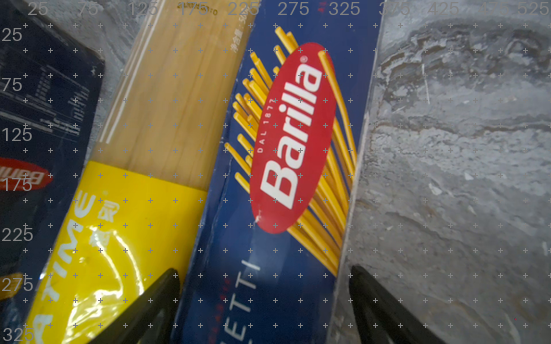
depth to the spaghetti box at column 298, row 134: 8.3 cm
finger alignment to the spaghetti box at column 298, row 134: Right by 1.7 cm and up by 6.2 cm
